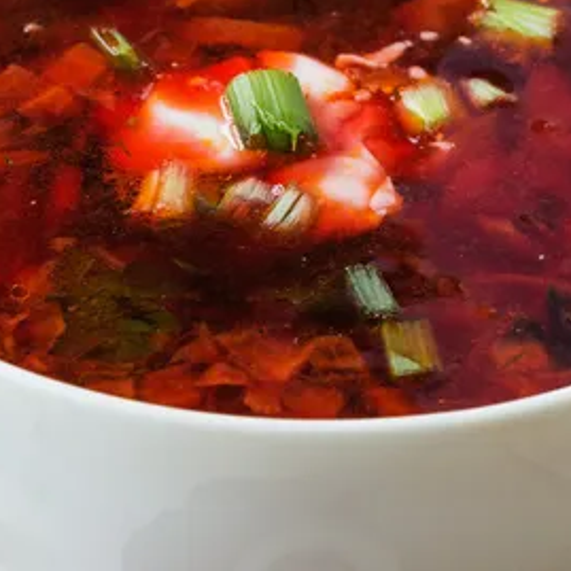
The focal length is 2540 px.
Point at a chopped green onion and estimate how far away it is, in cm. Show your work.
Pixel: (270, 111)
Opposite edges: (234, 79), (310, 145)
Apparent size = sqrt((310 - 234)^2 + (145 - 79)^2) = 101 px
Actual size ≈ 1.2 cm
Depth = focal length * actual size / apparent size = 2540 * 1.2 / 101 = 30.2 cm
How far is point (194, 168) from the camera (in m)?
0.295
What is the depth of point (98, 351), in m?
0.268
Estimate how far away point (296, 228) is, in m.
0.286
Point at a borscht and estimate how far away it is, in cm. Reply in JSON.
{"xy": [308, 141], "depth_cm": 29.6}
